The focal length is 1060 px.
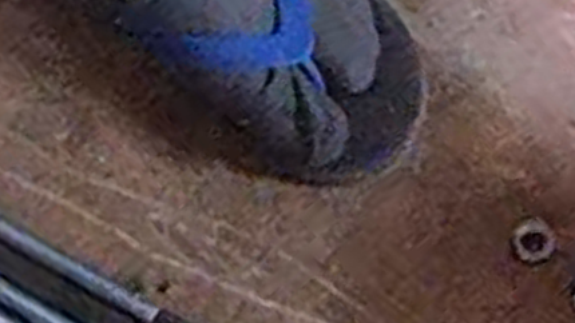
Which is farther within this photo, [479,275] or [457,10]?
[457,10]

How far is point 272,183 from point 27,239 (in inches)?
4.46

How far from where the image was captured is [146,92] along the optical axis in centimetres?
52.4

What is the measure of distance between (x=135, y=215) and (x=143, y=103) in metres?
0.06

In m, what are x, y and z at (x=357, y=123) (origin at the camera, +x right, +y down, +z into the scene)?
(0.032, -0.017, 0.483)

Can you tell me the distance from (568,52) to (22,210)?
0.897 feet

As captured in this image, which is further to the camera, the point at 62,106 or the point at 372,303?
the point at 62,106

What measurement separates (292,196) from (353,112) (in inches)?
1.92

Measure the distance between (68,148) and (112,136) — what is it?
21 mm

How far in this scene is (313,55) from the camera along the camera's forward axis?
484 millimetres

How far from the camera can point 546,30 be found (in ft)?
1.72

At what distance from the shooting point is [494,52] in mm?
520

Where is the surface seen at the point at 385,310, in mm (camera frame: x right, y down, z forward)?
(44, 67, 473)

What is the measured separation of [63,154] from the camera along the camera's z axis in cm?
51.3

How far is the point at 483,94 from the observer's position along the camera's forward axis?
50.9cm

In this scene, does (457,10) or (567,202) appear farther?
(457,10)

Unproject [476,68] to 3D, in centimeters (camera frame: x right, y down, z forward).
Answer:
(9.3, -4.6, 51.6)

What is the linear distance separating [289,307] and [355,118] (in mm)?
91

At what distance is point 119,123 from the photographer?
0.52m

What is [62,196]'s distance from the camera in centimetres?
50.1

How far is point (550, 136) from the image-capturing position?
49.3 cm
